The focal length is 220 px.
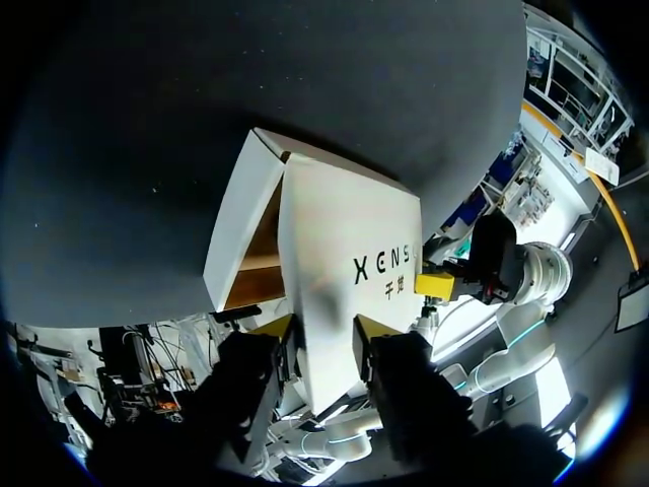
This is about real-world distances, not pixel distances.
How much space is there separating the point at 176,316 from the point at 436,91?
376mm

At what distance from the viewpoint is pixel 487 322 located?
135.45 inches

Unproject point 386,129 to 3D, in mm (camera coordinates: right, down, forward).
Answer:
(54, -97, 169)

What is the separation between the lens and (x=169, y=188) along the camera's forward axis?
3.99 inches

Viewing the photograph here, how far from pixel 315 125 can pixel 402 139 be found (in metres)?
0.107

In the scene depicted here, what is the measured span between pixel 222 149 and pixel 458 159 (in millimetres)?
379

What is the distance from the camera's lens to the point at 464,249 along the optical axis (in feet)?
11.970

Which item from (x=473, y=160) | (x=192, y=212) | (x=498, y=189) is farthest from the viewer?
(x=498, y=189)

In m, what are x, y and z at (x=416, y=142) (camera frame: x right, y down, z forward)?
(0.101, -0.107, 0.209)

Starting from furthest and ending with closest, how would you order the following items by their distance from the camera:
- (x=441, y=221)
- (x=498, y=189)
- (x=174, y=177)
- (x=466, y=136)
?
1. (x=498, y=189)
2. (x=441, y=221)
3. (x=466, y=136)
4. (x=174, y=177)

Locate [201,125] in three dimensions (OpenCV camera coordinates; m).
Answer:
(-0.066, -0.060, 0.088)

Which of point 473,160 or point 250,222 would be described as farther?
point 473,160

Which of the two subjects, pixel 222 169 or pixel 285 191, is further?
pixel 222 169

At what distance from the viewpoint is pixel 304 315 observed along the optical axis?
0.301 ft

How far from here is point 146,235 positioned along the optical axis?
0.360 feet

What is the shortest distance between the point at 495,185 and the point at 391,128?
451.8 cm

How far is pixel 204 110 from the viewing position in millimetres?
82

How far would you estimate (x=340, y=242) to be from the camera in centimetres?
11.0

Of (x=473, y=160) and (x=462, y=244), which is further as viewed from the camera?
(x=462, y=244)

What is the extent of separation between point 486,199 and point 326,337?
453.3cm

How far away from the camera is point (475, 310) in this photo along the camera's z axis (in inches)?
143.51

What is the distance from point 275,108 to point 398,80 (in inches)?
4.03

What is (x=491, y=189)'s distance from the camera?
320.8 cm
